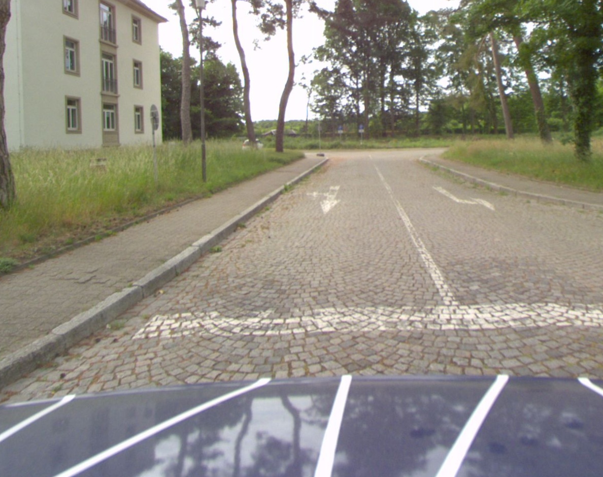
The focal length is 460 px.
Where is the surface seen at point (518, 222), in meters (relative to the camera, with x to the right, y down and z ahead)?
(4.08, -0.29, 8.37)

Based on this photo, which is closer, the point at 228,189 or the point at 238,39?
the point at 228,189

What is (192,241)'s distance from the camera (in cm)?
766

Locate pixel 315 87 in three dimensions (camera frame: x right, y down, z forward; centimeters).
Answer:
(254, -2530, 7463)

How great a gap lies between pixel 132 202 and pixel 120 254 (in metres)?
3.08

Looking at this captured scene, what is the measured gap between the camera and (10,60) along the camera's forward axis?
2372 cm

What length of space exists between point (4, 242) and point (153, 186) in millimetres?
4191

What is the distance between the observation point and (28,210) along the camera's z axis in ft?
24.5

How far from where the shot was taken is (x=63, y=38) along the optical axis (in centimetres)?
2664

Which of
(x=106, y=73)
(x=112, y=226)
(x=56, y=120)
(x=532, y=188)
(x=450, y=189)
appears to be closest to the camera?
(x=112, y=226)

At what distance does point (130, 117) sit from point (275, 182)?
76.3 feet

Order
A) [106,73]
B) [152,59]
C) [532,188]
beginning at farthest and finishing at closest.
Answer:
1. [152,59]
2. [106,73]
3. [532,188]

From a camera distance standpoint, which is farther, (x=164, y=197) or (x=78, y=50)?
(x=78, y=50)

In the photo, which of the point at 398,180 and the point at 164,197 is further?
the point at 398,180

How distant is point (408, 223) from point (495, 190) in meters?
5.70

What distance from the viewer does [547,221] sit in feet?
27.6

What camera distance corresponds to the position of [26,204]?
819 cm

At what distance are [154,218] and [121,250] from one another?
2.16 m

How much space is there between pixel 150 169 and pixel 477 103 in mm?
33991

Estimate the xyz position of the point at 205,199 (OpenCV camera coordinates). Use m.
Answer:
(-2.33, -1.02, 11.87)

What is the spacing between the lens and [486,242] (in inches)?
275

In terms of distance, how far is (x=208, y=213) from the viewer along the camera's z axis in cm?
1023

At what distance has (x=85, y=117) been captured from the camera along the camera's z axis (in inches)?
1159
